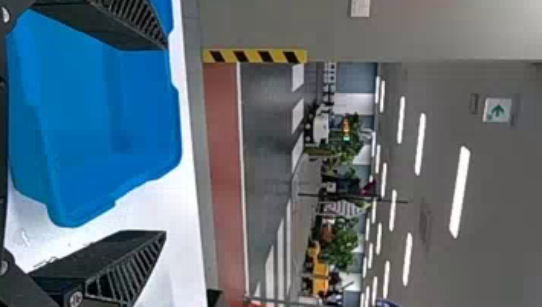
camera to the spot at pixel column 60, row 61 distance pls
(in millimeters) Approximately 388 millimeters
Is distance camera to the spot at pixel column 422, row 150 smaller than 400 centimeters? Nope
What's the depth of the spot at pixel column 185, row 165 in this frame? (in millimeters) Approximately 712 millimeters
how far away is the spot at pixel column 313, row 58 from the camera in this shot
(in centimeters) Approximately 233.8 centimeters
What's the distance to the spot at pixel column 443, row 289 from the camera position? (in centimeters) Approximately 493.0 centimeters
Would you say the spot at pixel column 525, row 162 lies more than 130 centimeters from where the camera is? Yep
